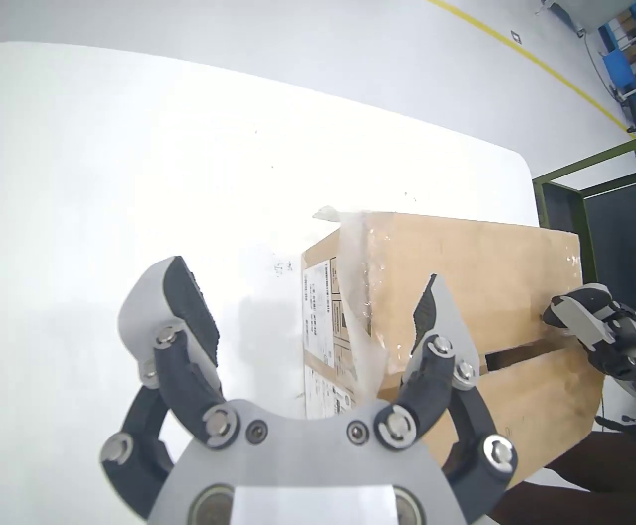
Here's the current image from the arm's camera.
Give the depth of the printed label at (322, 318) relative to the camera. Give it in centimetres.
23.8 centimetres.
is the point at (115, 324) nearer to camera compared to the point at (377, 468)
True or false?
False.
please estimate depth for the point at (135, 206)
Give it in centimetres.
26.8 centimetres.
Say how far the point at (377, 468) is from the printed label at (322, 318). Give it in centimetres.
18.8 centimetres.
Please give distance of the point at (420, 135) from the point at (135, 206). Give it in centimetres.
46.2 centimetres.
How far off is the point at (272, 355) from the point at (375, 262), in centimetres?
19.7 centimetres.
Which is farther out, the point at (420, 135) or the point at (113, 255)?
The point at (420, 135).
